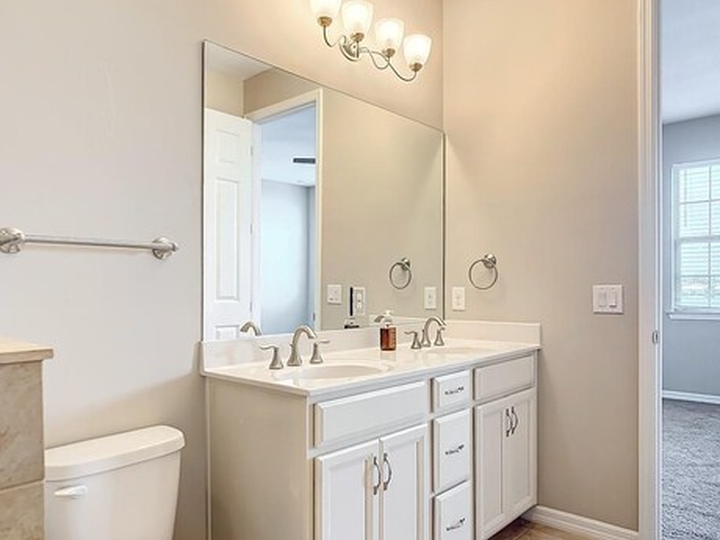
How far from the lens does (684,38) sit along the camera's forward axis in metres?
3.62

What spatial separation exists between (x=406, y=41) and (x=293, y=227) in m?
1.11

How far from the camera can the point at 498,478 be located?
7.41ft

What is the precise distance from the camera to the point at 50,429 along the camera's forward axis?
1416 millimetres

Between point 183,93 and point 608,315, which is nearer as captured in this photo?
point 183,93

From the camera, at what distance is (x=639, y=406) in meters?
2.31

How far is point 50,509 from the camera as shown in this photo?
4.17 feet

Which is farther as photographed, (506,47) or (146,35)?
(506,47)

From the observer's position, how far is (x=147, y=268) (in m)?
1.67

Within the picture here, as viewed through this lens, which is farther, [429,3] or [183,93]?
[429,3]

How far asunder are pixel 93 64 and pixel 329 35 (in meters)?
1.07

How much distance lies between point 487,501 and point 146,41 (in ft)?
6.68

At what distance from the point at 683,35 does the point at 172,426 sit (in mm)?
3734

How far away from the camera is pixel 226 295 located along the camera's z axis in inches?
74.5

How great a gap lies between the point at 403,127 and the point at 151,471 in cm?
193

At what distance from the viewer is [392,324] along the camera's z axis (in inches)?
99.8

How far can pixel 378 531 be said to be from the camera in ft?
5.46

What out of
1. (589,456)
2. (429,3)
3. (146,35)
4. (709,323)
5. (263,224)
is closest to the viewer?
(146,35)

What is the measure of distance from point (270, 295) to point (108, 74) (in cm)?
89

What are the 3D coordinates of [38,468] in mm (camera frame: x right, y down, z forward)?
(-440, 272, 733)

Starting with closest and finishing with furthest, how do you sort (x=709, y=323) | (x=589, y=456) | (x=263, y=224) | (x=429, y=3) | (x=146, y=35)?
(x=146, y=35) < (x=263, y=224) < (x=589, y=456) < (x=429, y=3) < (x=709, y=323)

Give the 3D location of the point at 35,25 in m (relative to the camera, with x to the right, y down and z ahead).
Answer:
(-0.85, -0.64, 1.44)

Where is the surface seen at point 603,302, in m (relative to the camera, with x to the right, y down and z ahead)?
(1.04, 0.14, 2.41)
